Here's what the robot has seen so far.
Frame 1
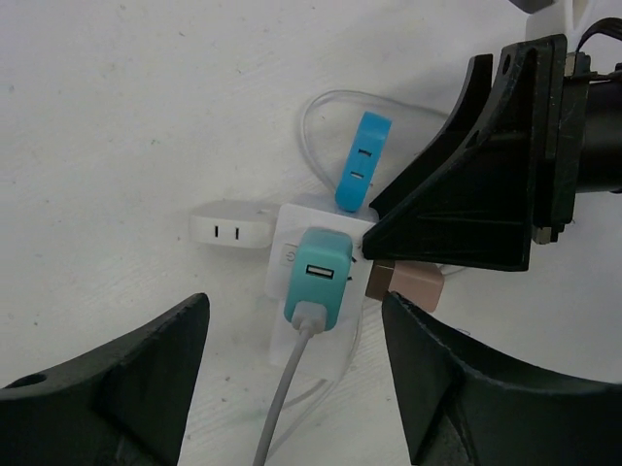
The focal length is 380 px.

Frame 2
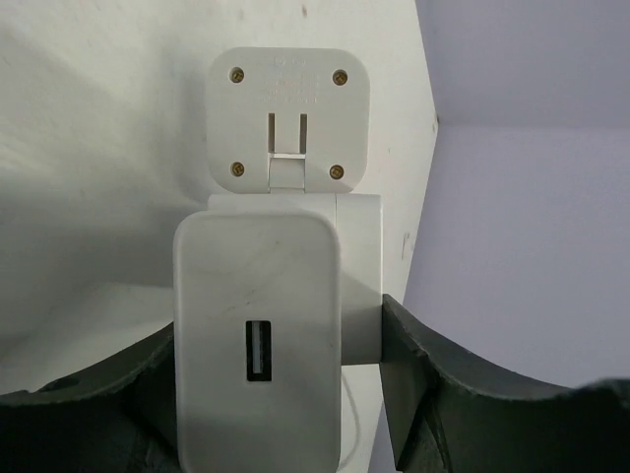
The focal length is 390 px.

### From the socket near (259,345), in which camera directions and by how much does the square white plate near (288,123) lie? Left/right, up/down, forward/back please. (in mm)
right 2, then up 65, then forward 56

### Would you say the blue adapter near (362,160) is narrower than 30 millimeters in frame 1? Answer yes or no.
Yes.

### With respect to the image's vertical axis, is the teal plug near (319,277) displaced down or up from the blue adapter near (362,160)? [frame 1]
down

